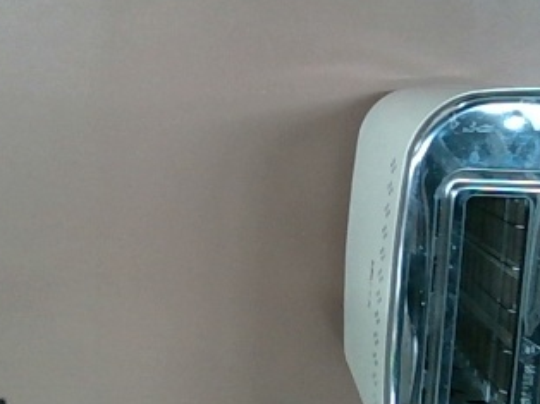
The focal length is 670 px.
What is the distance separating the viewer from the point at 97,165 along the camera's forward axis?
1.711 feet

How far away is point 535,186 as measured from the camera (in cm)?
35.4

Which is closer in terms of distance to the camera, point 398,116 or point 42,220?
point 398,116

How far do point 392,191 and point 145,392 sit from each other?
0.981ft

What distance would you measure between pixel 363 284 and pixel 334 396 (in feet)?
0.516

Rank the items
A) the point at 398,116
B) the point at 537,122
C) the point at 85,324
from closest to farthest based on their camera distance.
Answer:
the point at 537,122 → the point at 398,116 → the point at 85,324

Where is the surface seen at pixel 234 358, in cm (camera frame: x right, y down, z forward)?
(-2.9, 12.9, 55.7)

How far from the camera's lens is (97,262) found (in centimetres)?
53.6

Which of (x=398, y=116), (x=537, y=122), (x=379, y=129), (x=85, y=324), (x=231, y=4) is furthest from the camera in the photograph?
(x=85, y=324)

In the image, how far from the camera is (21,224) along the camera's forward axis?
0.527m

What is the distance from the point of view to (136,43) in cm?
50.6

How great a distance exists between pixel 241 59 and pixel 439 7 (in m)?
0.158

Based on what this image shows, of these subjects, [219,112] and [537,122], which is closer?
[537,122]

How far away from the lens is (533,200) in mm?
356

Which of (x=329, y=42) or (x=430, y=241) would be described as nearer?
(x=430, y=241)

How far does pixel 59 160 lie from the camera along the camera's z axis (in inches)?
20.45

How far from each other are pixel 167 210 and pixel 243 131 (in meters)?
0.087

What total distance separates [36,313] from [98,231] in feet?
0.285

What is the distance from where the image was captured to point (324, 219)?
539 mm

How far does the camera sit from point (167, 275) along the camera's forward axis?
0.541 m

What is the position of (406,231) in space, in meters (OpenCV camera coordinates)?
(0.073, 0.015, 0.361)

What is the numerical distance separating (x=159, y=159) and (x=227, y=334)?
15.5 centimetres

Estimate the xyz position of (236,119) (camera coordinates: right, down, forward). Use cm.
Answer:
(-2.6, -6.5, 52.1)
